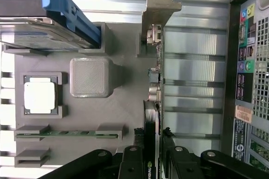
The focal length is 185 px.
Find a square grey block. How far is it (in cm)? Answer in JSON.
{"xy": [91, 77], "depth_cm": 12.7}
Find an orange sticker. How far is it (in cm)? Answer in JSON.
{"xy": [244, 113], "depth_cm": 23.3}
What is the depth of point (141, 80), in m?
0.268
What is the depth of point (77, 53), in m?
0.264
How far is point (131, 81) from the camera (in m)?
0.268
